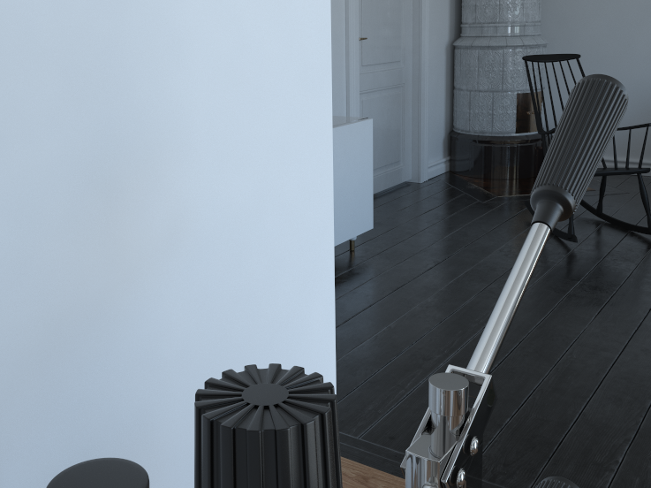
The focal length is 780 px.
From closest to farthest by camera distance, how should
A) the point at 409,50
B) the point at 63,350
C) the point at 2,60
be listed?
the point at 2,60
the point at 63,350
the point at 409,50

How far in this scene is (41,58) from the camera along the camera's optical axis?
41 cm

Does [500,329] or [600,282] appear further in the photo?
[600,282]

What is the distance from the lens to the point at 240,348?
597 millimetres

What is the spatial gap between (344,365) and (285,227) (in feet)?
7.83

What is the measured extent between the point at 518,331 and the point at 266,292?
110 inches

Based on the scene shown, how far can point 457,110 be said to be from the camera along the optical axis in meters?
6.21

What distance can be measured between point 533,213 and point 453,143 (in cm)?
153

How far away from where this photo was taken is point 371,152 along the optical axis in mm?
4202

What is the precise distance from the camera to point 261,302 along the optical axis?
612 millimetres

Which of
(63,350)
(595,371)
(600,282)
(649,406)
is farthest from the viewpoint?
(600,282)

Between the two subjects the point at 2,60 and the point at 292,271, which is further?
the point at 292,271

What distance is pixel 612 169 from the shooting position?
461cm

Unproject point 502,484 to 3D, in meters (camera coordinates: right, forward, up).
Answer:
(0.48, 2.25, -0.66)

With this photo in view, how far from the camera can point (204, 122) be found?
1.72 ft

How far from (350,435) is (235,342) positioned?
197 cm

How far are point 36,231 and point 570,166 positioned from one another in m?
0.28

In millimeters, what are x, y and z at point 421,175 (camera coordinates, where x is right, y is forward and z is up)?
(738, 6006, 529)

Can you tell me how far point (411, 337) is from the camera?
3.21 metres

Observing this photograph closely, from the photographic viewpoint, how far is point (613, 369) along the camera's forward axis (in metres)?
2.93

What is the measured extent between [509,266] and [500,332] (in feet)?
12.7

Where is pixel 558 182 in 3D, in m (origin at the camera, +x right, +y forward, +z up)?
(0.10, 0.33, 0.03)
